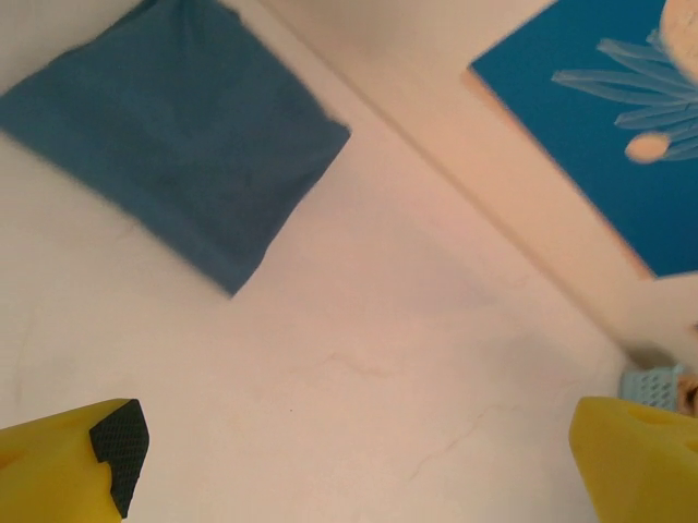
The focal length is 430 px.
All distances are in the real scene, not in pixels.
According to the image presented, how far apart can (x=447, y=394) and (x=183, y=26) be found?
1.530 feet

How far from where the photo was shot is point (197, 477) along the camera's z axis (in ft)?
1.10

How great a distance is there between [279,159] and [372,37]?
0.18 m

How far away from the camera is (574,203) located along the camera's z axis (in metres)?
0.54

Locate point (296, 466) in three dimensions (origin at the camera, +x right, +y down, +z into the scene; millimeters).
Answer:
(-48, 184, 380)

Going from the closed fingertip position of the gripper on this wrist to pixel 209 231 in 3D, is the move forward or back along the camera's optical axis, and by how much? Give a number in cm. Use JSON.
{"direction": "forward", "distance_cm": 25.8}

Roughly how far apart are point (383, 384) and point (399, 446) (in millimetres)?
66

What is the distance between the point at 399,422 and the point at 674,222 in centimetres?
40.3

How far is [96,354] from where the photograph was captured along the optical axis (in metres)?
0.32

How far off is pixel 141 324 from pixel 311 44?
1.173 feet

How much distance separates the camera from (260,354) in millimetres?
384

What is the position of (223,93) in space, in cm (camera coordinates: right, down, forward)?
(-11.5, -15.2, 38.6)

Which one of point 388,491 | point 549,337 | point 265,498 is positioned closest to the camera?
point 265,498

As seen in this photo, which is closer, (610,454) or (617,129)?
(610,454)

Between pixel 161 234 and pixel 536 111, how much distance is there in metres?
0.39

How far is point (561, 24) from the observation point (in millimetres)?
378

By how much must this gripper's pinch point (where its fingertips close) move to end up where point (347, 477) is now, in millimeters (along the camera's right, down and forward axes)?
(-4, 172, 312)

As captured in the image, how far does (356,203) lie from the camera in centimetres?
48.4

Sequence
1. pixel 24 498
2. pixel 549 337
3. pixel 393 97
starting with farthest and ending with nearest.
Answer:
pixel 549 337 > pixel 393 97 > pixel 24 498

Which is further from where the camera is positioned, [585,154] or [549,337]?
[549,337]

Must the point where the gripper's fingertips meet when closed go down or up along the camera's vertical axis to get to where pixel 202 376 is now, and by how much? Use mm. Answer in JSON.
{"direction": "down", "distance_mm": 61}

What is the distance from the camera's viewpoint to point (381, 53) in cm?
46.9

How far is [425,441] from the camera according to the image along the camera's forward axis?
468 millimetres

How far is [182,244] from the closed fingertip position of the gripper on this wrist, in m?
0.29

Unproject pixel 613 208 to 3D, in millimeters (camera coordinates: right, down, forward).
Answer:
(325, -64, 524)

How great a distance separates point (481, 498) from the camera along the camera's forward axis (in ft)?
1.63

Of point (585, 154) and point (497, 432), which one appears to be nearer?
point (585, 154)
